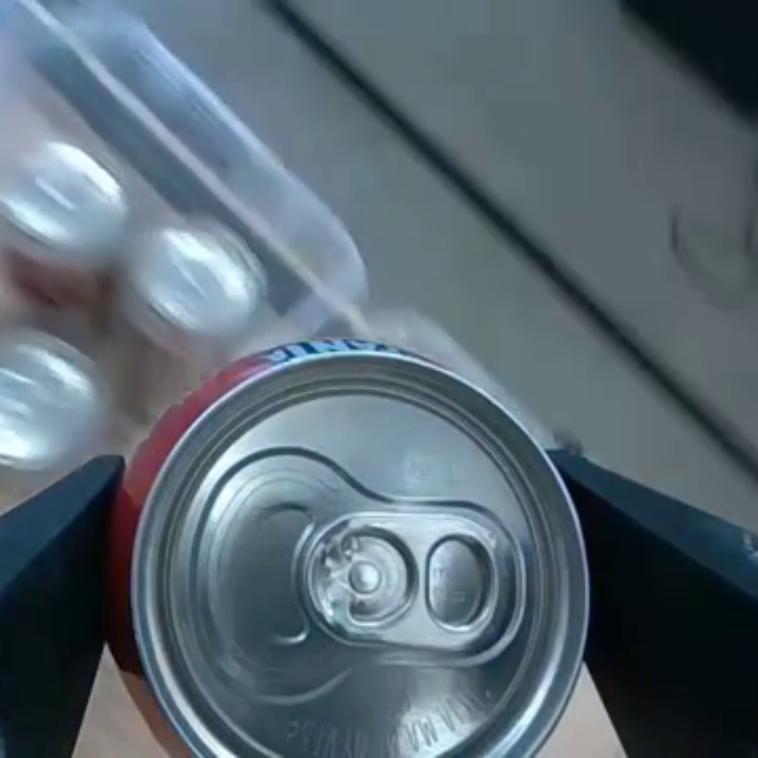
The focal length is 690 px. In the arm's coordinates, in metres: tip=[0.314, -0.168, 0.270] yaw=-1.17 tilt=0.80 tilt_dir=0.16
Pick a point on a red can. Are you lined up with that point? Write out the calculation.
Red can: pixel (346, 559)
Spot straight below the gripper: (345, 494)
Offset right in the image ≈ -0.007 m
Offset up in the image ≈ -0.013 m
Image right, in the arm's axes = (cos(yaw), sin(yaw)) = (cos(-1.17), sin(-1.17)) = (0.390, -0.921)
Image up, in the arm's axes = (-sin(yaw), cos(yaw)) = (0.921, 0.390)
Move = offset right * image right + offset up * image up = -0.007 * (0.390, -0.921) + (-0.013) * (0.921, 0.390) = (-0.015, 0.001) m
Target = tip + move = (0.314, -0.168) + (-0.015, 0.001) = (0.299, -0.167) m
Length of the move = sqrt((-0.015)^2 + 0.001^2) = 0.015 m
Lined up (within 0.02 m)? 0.015 < 0.02, so yes
